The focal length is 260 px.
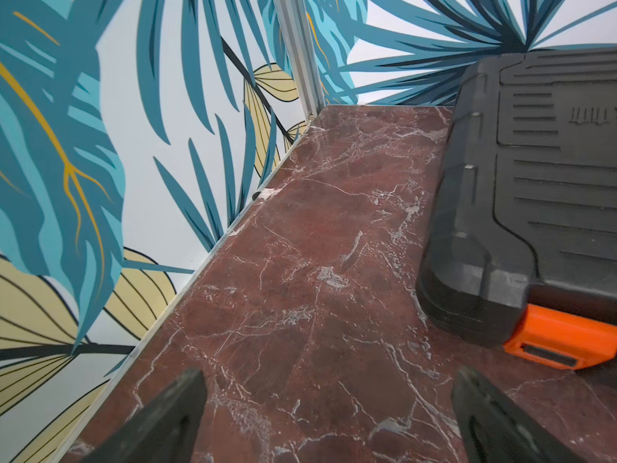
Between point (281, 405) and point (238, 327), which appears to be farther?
point (238, 327)

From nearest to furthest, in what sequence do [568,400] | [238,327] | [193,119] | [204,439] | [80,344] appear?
[568,400]
[204,439]
[238,327]
[80,344]
[193,119]

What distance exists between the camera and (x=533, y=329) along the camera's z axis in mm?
124

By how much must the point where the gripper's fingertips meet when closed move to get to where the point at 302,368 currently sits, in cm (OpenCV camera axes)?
(-1.2, 4.9, 10.8)

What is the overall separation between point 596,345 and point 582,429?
65 millimetres

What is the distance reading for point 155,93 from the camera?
27.8 centimetres

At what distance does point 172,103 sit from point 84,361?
0.857 ft

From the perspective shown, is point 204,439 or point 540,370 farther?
point 204,439

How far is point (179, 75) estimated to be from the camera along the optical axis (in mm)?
293

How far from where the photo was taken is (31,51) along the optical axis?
0.666 ft

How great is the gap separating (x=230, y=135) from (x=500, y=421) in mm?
383

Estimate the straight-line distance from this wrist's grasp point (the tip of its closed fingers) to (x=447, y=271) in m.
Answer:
0.090

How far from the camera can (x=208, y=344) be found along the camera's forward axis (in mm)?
238

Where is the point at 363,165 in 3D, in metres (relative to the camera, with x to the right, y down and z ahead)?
(0.071, -0.079, 0.328)

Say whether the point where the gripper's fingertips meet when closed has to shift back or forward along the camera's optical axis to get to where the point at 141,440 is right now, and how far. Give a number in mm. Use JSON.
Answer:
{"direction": "back", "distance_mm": 27}

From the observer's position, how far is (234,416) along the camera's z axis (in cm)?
19.6

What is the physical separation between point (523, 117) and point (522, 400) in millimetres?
191

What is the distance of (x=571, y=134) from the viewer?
0.554 ft

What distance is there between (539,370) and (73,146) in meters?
0.386

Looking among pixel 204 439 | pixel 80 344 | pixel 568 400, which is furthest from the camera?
pixel 80 344

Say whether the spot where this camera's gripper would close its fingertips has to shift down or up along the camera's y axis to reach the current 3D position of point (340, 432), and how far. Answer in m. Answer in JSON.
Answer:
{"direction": "down", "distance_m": 0.075}

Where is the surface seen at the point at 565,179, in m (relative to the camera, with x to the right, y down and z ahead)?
(0.160, -0.030, 0.148)

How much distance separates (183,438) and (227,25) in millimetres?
394

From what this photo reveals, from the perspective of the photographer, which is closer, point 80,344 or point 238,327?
point 238,327

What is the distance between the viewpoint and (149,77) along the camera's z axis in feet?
0.887

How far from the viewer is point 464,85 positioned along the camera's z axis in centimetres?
25.2

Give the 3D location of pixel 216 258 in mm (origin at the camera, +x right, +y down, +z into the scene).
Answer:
(-101, 28, 298)
